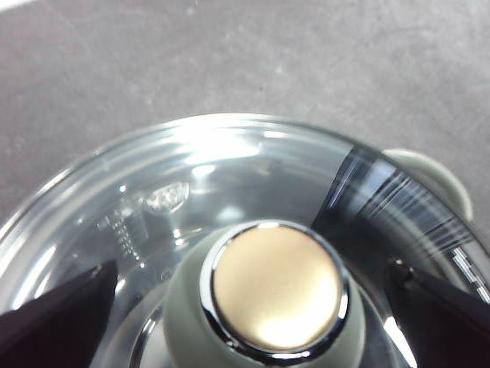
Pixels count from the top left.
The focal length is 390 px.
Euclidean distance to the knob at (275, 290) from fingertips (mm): 14
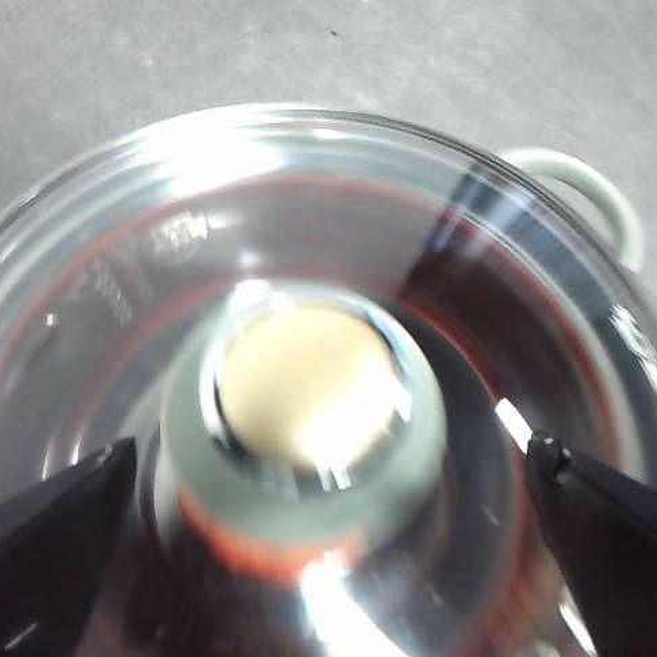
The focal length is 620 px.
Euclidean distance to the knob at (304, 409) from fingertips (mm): 12
